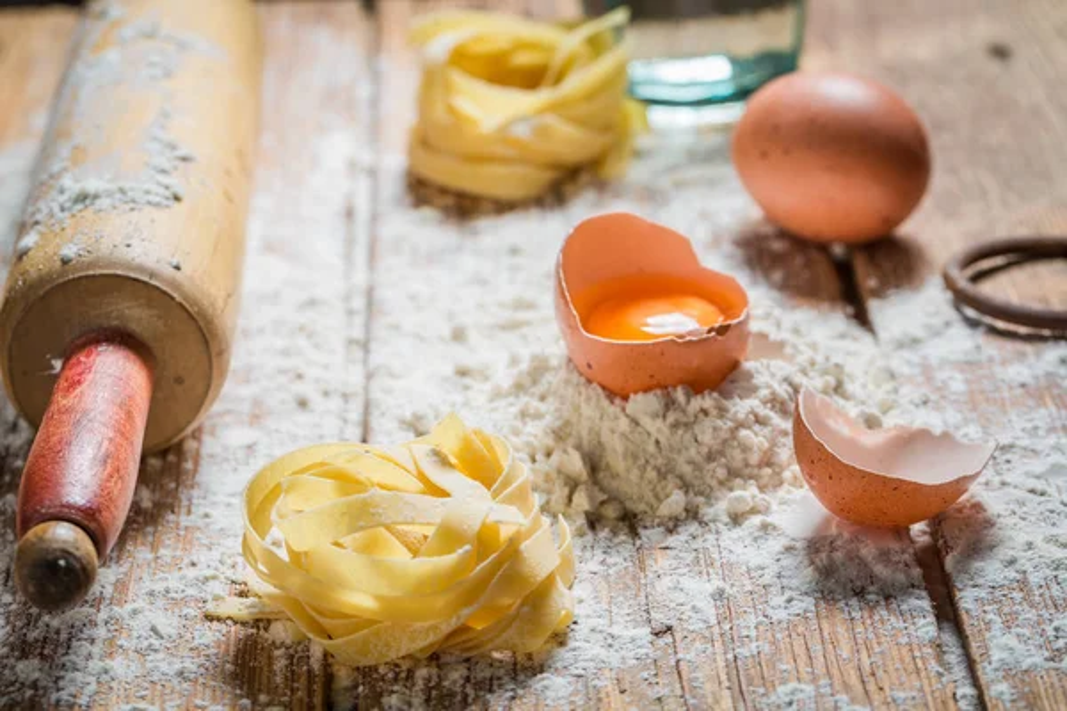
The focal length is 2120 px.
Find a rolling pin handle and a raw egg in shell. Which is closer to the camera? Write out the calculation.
Rolling pin handle: pixel (82, 470), depth ≈ 45.3 cm
Raw egg in shell: pixel (833, 157), depth ≈ 57.2 cm
Comparison: 45.3 < 57.2
Closer to the camera: rolling pin handle
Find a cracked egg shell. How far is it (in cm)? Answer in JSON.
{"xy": [646, 262], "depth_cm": 53.7}
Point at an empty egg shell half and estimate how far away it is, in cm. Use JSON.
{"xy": [881, 466], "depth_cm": 49.9}
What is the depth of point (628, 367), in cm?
49.8
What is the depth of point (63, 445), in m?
0.460
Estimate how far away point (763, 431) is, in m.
0.504
